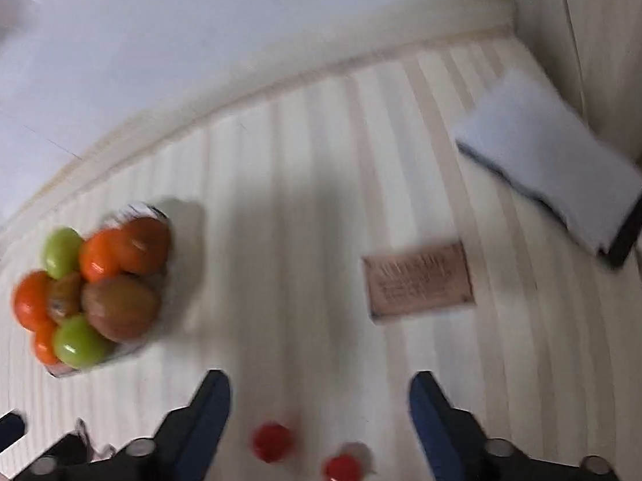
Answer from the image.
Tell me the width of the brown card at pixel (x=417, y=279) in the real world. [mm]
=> 47 mm
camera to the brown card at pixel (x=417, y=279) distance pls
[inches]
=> 9.7 in
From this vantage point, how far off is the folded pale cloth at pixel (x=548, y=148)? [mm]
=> 211 mm
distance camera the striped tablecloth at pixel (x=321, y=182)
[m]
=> 0.292 m
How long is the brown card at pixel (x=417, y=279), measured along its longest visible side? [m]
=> 0.076 m
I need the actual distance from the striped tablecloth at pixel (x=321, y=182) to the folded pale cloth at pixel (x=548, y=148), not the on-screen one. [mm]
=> 189 mm
